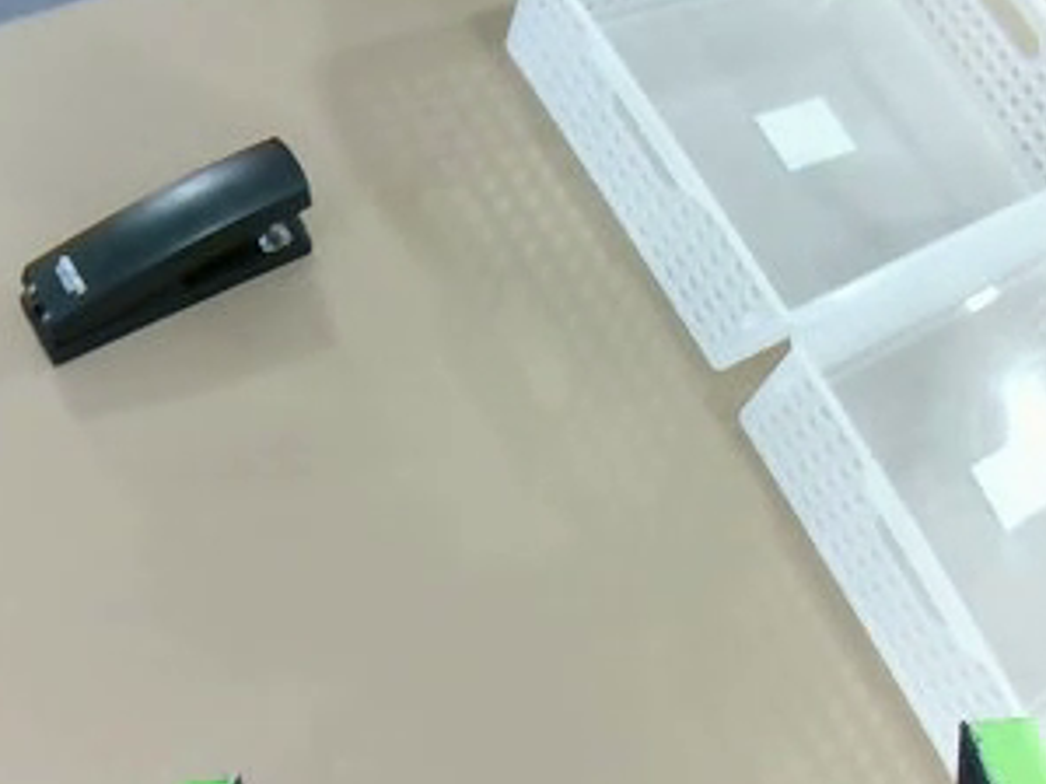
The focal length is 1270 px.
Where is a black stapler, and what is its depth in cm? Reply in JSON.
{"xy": [218, 225], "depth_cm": 46.7}
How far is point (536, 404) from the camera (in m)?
0.533
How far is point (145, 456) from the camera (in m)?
0.475
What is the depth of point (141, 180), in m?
0.519
